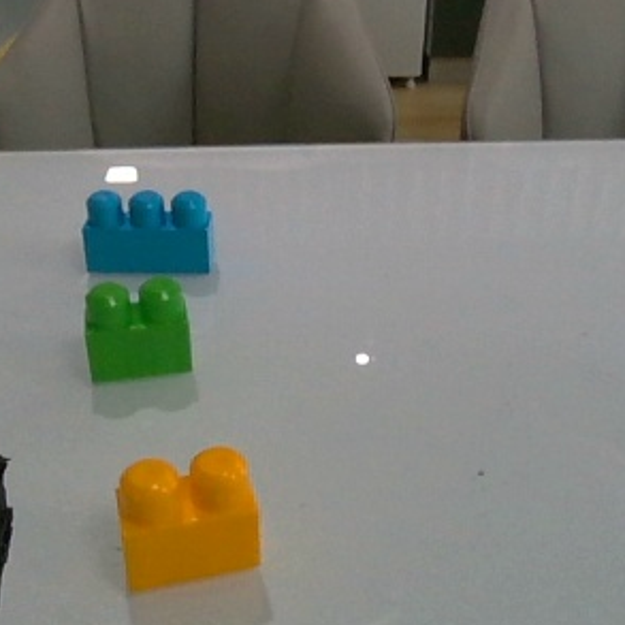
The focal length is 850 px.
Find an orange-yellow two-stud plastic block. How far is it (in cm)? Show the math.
Pixel: (190, 527)
Edges: (122, 529), (256, 504)
Apparent size = sqrt((256 - 122)^2 + (529 - 504)^2) = 136 px
Actual size ≈ 6.1 cm
Depth = focal length * actual size / apparent size = 850 * 6.1 / 136 = 38.1 cm
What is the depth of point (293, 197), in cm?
77.7
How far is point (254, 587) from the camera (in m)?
0.398
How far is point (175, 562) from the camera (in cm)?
39.1
